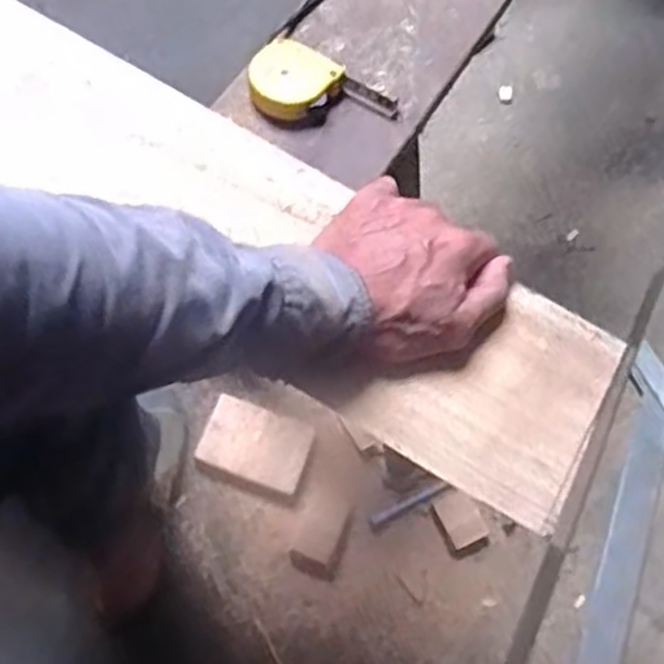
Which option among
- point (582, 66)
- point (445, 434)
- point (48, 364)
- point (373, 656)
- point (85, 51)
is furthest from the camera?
point (582, 66)

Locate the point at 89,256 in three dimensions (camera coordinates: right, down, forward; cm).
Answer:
(-9.4, -2.9, 30.7)

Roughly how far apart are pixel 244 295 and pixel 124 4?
103.5 cm

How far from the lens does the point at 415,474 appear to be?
919 millimetres

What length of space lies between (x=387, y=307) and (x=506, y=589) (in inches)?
21.78

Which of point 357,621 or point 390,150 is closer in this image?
point 390,150

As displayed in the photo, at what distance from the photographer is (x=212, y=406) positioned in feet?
3.145

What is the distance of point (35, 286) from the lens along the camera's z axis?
289 millimetres

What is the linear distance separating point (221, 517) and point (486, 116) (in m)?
0.674

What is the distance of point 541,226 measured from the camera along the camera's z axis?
109.7 centimetres

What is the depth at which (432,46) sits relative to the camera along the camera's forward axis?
0.589 m

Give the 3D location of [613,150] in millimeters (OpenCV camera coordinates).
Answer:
(406, -263, 1160)

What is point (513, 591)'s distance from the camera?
883 millimetres

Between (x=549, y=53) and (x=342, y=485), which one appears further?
(x=549, y=53)

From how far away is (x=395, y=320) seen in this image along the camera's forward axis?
17.37 inches

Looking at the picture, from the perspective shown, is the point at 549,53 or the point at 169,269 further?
the point at 549,53

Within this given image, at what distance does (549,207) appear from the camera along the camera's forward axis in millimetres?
1110

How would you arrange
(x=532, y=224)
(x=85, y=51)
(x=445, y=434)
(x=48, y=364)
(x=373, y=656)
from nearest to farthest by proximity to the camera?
(x=48, y=364) < (x=445, y=434) < (x=85, y=51) < (x=373, y=656) < (x=532, y=224)

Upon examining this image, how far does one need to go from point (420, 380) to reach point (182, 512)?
1.708 ft

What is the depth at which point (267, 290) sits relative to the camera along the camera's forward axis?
1.233 feet

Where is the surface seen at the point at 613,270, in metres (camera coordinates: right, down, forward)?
(0.373, -0.081, 1.073)

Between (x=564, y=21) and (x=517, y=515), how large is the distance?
1.026 metres

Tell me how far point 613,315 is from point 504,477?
0.654 metres
